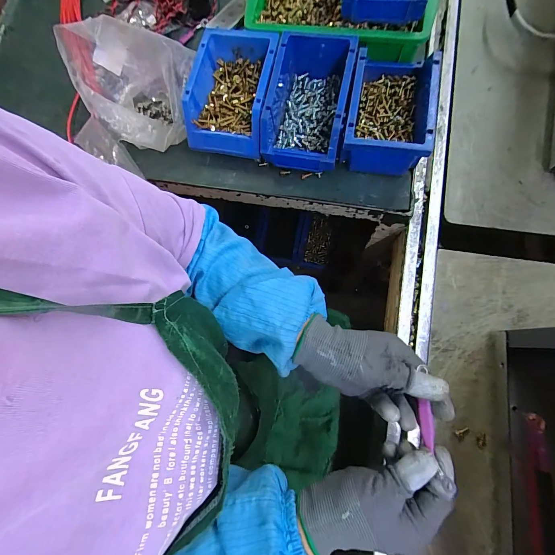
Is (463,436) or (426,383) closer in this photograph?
(426,383)

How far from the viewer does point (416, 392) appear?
270mm

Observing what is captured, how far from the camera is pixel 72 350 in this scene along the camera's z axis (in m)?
0.163

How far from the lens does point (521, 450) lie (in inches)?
13.39

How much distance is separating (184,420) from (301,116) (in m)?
0.421

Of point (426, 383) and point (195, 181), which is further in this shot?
point (195, 181)

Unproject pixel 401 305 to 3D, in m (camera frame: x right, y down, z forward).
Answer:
(0.166, 0.037, 0.400)

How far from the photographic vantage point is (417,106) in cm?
40.0

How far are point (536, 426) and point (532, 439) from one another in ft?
0.052

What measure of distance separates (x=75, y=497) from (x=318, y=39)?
0.518 metres

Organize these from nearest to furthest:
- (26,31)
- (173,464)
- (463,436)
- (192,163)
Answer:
(173,464)
(463,436)
(192,163)
(26,31)

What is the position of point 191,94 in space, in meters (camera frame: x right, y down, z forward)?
(-0.116, -0.246, 0.400)

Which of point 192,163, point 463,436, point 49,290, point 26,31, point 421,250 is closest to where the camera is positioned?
point 49,290

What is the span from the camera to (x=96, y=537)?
162 mm

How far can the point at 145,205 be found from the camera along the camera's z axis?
0.257 m

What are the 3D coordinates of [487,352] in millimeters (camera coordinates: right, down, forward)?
(261, 93, 371)

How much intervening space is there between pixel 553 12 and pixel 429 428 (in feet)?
2.194

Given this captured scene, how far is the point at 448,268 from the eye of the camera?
15.78 inches

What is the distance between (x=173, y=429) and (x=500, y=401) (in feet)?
1.232

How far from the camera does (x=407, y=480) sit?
0.833 ft

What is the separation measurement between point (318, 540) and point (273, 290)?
0.220 meters

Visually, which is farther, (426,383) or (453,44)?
(453,44)

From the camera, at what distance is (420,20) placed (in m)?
0.377
